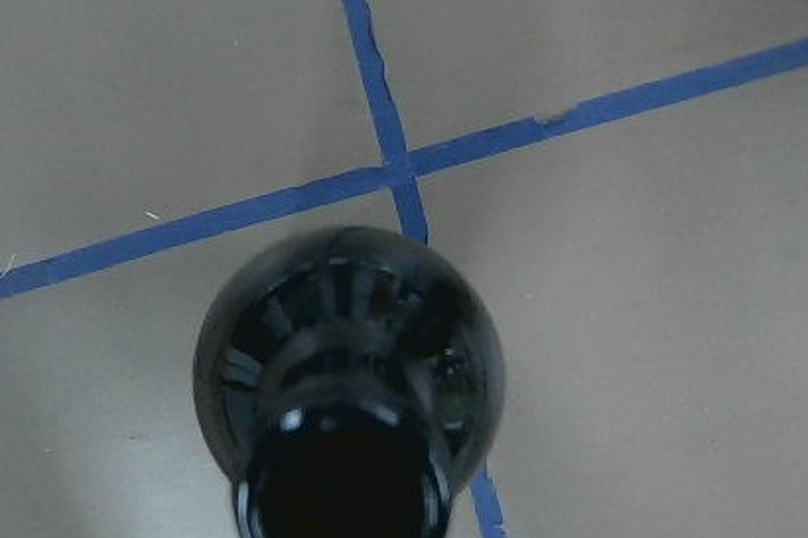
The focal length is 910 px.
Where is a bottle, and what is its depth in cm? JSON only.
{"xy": [349, 367], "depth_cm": 16.1}
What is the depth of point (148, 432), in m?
0.368
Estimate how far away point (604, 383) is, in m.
0.361
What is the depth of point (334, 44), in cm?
34.4
